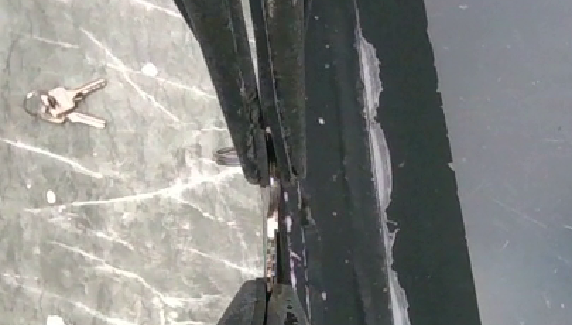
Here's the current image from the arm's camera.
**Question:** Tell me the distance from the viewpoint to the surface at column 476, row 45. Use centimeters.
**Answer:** 45.2 cm.

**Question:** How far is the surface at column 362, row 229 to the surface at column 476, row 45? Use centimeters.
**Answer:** 16.8 cm.

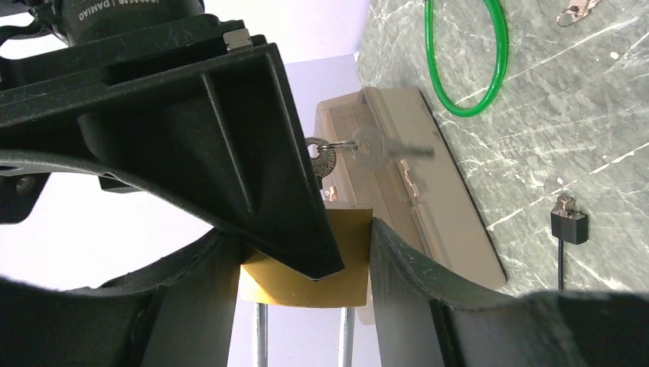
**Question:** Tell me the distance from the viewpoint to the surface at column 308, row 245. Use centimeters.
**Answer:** 11.6 cm.

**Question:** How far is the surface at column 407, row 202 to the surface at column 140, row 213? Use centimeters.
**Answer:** 62.2 cm.

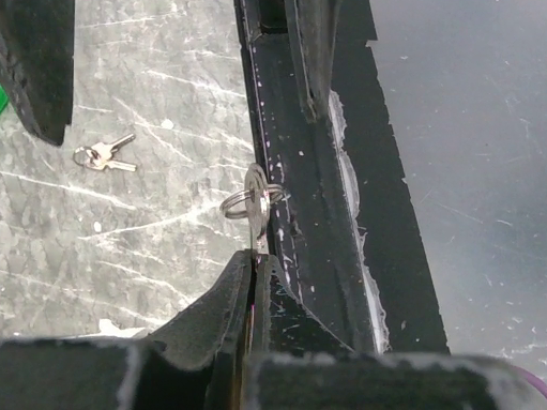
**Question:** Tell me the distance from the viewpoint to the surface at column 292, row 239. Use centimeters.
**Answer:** 37.8 cm.

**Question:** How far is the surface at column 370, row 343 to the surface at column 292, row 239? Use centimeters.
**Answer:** 10.1 cm.

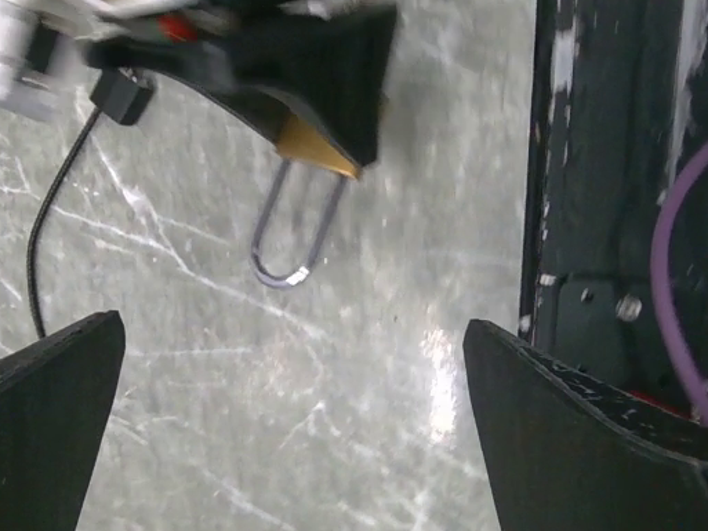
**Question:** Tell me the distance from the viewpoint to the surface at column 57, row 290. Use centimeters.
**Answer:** 43.6 cm.

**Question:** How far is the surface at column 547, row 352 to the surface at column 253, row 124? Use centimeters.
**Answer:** 20.6 cm.

